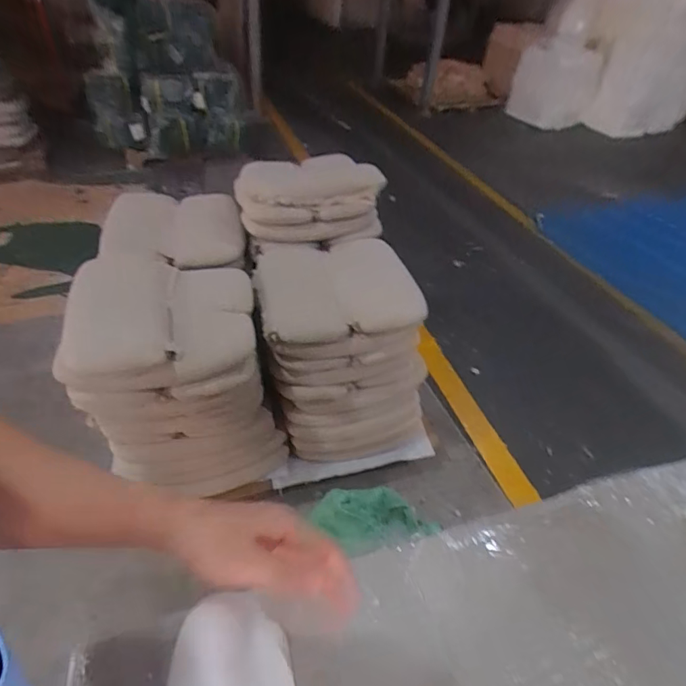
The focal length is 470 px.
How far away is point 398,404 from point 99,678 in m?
1.094

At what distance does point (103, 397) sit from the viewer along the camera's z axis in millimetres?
1079

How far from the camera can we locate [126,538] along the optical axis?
36.1 cm

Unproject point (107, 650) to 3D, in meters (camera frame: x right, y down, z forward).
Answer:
(-0.273, 0.355, 0.539)

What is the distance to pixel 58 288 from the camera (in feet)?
7.257

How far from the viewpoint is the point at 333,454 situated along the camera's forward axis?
1510mm

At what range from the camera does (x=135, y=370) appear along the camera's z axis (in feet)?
3.394

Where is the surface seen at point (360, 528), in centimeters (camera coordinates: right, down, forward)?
(3.1, 33.4, 83.9)

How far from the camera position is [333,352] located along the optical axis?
1.260m

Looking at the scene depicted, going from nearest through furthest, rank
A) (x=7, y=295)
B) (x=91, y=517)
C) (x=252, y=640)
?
(x=91, y=517)
(x=252, y=640)
(x=7, y=295)

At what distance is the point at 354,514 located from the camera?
2.762 ft

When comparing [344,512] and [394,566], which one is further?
[344,512]

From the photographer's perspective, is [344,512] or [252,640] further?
[344,512]

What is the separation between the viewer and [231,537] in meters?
0.355

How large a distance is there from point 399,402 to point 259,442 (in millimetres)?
455

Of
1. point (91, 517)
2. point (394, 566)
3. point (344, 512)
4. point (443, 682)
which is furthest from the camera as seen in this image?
point (344, 512)

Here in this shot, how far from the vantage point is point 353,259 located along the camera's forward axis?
62.16 inches

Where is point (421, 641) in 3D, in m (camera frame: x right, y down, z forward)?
(0.094, 0.359, 0.560)

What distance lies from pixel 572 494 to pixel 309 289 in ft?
3.838

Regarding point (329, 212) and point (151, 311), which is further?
point (329, 212)

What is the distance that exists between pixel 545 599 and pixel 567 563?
64 millimetres

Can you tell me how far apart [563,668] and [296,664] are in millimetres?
316

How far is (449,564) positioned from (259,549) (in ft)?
1.260
